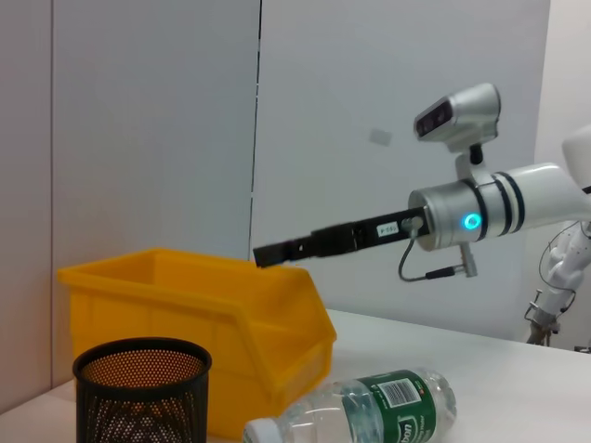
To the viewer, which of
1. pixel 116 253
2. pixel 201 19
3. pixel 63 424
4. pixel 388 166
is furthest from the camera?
pixel 388 166

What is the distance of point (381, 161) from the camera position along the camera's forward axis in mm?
808

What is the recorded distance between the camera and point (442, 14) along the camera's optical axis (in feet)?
2.490

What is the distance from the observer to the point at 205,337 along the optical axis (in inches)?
17.51

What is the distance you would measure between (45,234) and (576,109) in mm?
2456

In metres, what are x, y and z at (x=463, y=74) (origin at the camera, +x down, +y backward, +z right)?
(-0.195, -0.759, 0.222)

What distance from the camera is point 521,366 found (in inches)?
26.35

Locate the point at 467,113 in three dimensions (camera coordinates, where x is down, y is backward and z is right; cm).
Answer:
(-9.0, -47.6, 14.3)

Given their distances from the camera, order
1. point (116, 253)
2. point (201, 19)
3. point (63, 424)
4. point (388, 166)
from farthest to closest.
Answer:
point (388, 166) > point (201, 19) > point (116, 253) > point (63, 424)

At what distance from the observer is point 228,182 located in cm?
80.9

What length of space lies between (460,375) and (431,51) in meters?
0.422

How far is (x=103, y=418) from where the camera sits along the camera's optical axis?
316 mm

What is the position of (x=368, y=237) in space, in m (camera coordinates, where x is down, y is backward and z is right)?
(0.014, -0.501, 0.065)

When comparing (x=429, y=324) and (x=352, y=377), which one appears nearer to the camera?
(x=352, y=377)

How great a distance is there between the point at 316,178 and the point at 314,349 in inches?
15.14

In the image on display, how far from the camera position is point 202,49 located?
70.9 centimetres

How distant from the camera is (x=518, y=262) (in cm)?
77.0

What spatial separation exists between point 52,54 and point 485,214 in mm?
406

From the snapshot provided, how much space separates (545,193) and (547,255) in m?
1.577

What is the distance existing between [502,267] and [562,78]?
2.009m

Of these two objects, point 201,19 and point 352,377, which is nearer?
point 352,377

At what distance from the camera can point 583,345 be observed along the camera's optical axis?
225.8 centimetres
